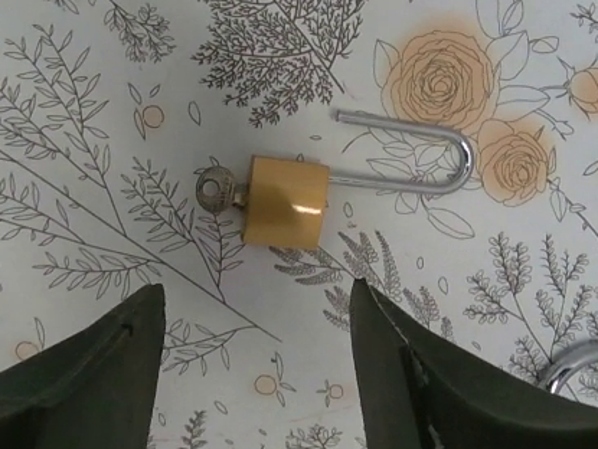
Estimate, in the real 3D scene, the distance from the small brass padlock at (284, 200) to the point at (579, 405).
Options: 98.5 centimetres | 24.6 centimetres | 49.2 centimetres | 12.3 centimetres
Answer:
12.3 centimetres
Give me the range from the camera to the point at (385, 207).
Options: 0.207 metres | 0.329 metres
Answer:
0.207 metres
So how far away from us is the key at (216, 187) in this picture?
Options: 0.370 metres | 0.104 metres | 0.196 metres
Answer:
0.196 metres
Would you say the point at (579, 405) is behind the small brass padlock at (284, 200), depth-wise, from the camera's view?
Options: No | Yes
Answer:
No
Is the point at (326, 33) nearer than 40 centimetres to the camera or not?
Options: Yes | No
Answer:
Yes
